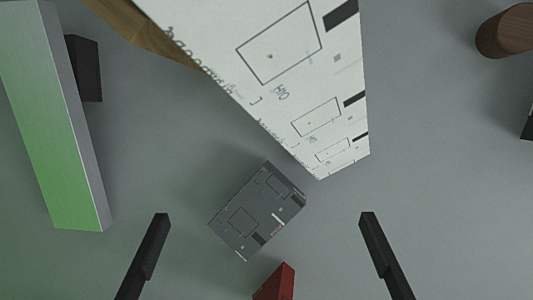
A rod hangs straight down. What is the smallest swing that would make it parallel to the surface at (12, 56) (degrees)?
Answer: 79 deg
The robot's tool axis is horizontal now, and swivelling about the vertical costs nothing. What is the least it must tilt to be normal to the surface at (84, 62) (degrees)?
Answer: 0 deg
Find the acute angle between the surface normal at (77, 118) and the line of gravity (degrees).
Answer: 90 deg
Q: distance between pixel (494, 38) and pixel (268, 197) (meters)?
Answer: 0.205 m
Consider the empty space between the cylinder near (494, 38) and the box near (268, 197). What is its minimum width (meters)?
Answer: 0.183 m
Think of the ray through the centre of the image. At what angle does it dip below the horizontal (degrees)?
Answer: 78 deg
